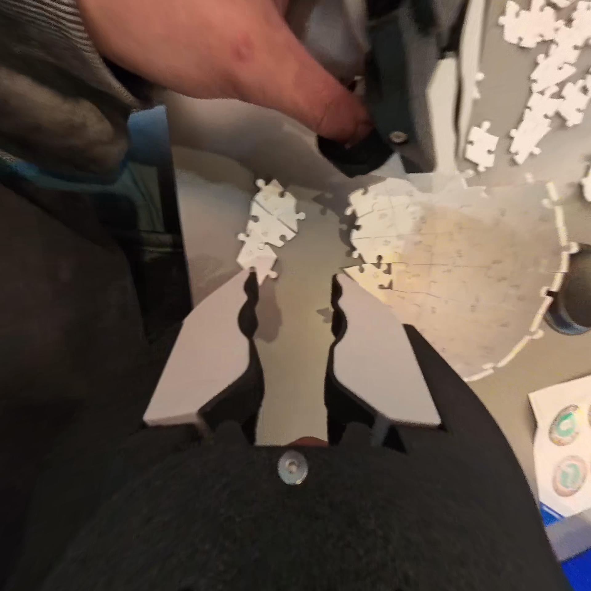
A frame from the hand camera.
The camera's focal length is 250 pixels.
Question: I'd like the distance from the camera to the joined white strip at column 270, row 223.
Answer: 0.195 m

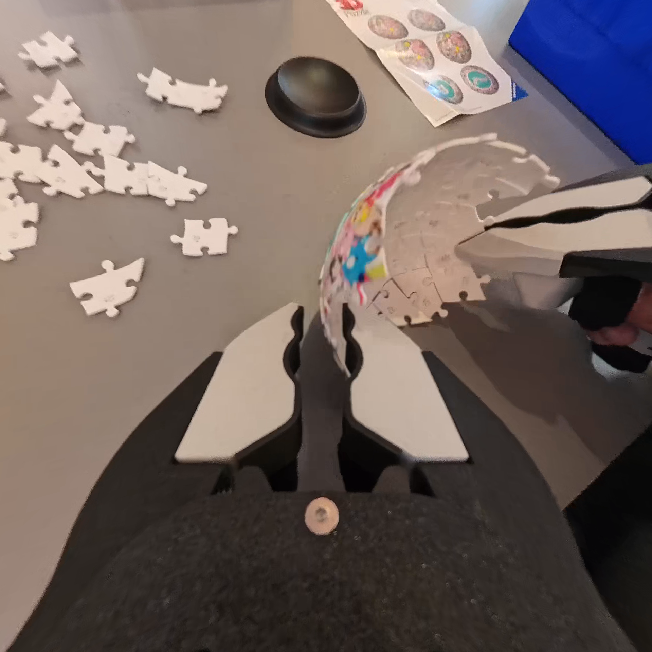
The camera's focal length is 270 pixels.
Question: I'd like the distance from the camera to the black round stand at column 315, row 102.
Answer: 0.228 m

